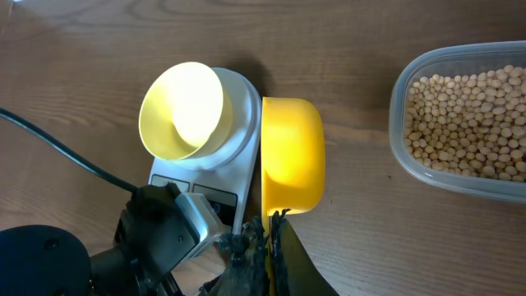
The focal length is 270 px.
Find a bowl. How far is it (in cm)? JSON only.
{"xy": [182, 111], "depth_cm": 35.2}
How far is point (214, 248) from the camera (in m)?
0.336
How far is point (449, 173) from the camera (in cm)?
19.9
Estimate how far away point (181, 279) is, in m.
0.344
